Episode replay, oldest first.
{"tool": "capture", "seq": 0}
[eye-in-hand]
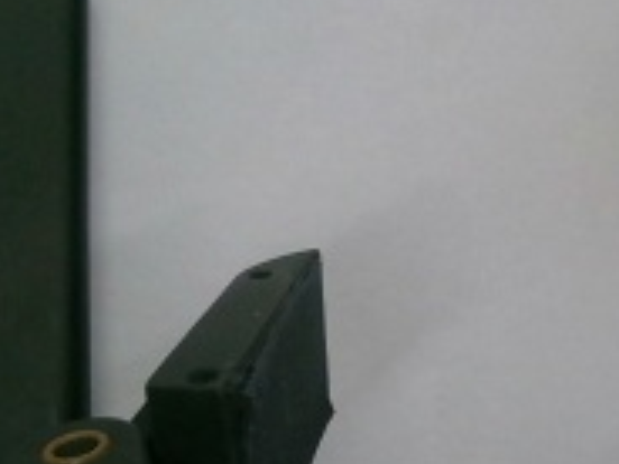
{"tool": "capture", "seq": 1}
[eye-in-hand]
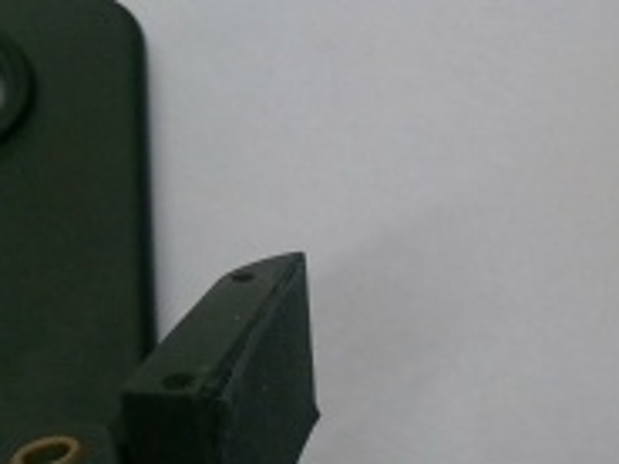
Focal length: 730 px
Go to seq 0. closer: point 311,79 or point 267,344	point 267,344
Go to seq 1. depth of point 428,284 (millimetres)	181
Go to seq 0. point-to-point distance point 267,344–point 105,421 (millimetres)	17
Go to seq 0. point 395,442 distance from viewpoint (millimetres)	151
